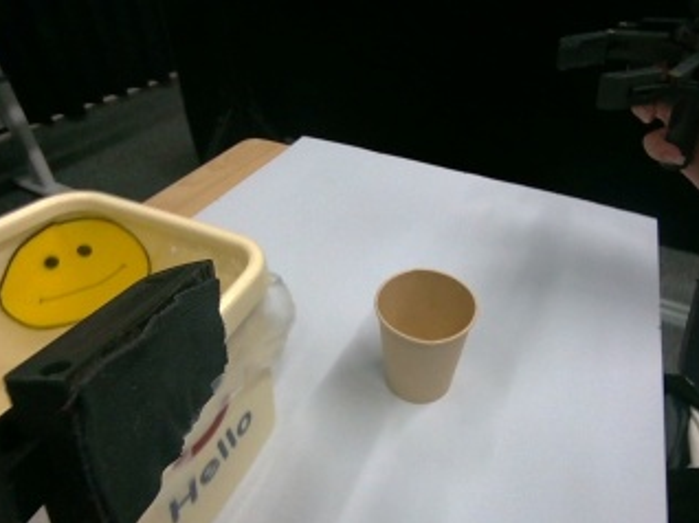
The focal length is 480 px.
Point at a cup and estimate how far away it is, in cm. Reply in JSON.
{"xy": [425, 302], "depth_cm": 38.0}
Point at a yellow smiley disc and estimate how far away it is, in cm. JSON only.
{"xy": [82, 260], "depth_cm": 31.2}
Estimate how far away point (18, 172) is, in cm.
178.6
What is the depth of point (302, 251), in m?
0.501
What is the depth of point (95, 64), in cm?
223.7
